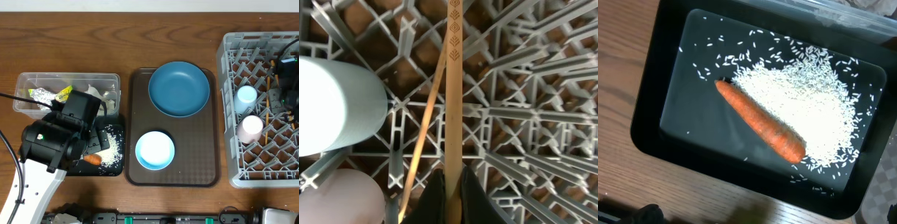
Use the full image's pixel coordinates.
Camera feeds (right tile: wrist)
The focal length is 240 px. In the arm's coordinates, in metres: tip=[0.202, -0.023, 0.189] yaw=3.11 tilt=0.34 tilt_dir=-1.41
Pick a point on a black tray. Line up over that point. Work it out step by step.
Black tray: pixel (696, 109)
Where the gripper would land: (784, 144)
Error right in the image ≈ -0.110 m
Error up in the image ≈ 0.036 m
Image right, in the arm's axes = (cos(yaw), sin(yaw)) = (cos(3.11), sin(3.11)) = (-1.000, 0.032)
Image up, in the arm's axes = (-sin(yaw), cos(yaw)) = (-0.032, -1.000)
Move = error right * image right + error up * image up = -0.110 * (-1.000, 0.032) + 0.036 * (-0.032, -1.000) = (0.109, -0.040) m
Target = tip + move = (0.202, -0.023) + (0.109, -0.040) = (0.311, -0.063) m
Distance to move = sqrt(0.109^2 + (-0.040)^2) = 0.116 m
Lined up already (within 0.02 m)? 0.116 >= 0.02, so no
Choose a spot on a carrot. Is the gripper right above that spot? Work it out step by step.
Carrot: pixel (757, 119)
Where the gripper would land: (784, 144)
Error right in the image ≈ -0.030 m
Error up in the image ≈ 0.026 m
Image right, in the arm's axes = (cos(yaw), sin(yaw)) = (cos(3.11), sin(3.11)) = (-1.000, 0.032)
Image up, in the arm's axes = (-sin(yaw), cos(yaw)) = (-0.032, -1.000)
Move = error right * image right + error up * image up = -0.030 * (-1.000, 0.032) + 0.026 * (-0.032, -1.000) = (0.029, -0.027) m
Target = tip + move = (0.202, -0.023) + (0.029, -0.027) = (0.231, -0.050) m
Distance to move = sqrt(0.029^2 + (-0.027)^2) = 0.040 m
Lined up (within 0.02 m)? 0.040 >= 0.02, so no
